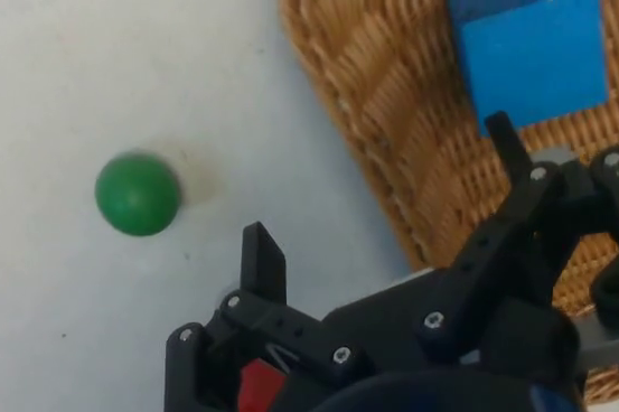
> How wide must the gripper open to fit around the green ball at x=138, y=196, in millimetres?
43 millimetres.
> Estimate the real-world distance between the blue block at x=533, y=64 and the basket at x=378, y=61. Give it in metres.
0.07 metres.
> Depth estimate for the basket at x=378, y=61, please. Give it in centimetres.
31 centimetres.
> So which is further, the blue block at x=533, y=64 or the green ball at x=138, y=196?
The green ball.
